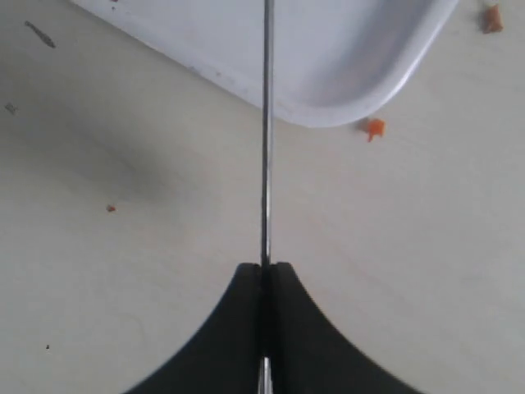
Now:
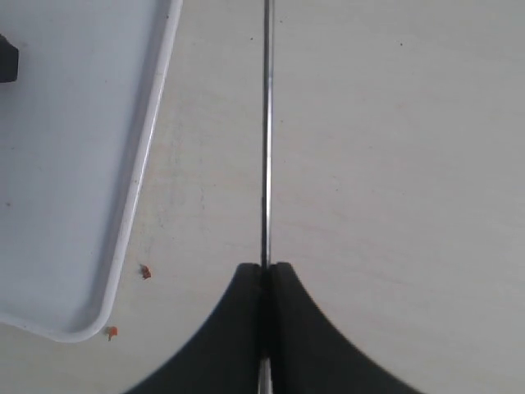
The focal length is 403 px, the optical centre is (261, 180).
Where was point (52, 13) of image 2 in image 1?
out of view
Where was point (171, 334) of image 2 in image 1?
[494, 159]
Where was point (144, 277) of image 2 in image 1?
[488, 30]
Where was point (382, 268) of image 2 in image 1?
out of view
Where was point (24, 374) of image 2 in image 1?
[177, 171]
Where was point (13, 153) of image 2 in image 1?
out of view
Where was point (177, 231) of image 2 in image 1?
out of view
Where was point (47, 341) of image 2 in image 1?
[239, 119]
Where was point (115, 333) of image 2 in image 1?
[378, 133]
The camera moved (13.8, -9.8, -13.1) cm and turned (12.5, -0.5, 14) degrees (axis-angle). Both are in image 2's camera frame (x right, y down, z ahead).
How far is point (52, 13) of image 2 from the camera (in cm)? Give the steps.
Match in image 1: out of view, so can't triangulate
Depth by eye ≈ 26.6 cm
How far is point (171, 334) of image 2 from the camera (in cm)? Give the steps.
Match in image 1: (494, 159)
Lens distortion: small
Corrected for the turn = (494, 159) rotated by (-12.5, 0.5, -14) degrees = (497, 190)
Shift in x = 497 - 171 = 326 px
Pixels from centre = 497 - 261 = 236 px
Depth = (focal length × move right - pixels from centre × move ahead) / shift = (403 × 13.8 - 236 × (-13.1)) / 326 = (5561.4 - (-3091.6)) / 326 = 8653 / 326 = 26.5 cm
